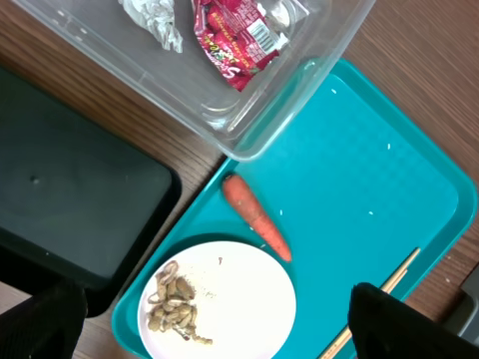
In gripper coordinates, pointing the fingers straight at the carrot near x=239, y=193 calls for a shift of 21 mm right and 91 mm down.
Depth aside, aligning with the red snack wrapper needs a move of 17 mm right and 60 mm up.
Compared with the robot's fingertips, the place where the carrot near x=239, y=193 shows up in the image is higher.
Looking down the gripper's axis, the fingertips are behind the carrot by 230 mm.
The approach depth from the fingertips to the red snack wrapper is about 269 mm.
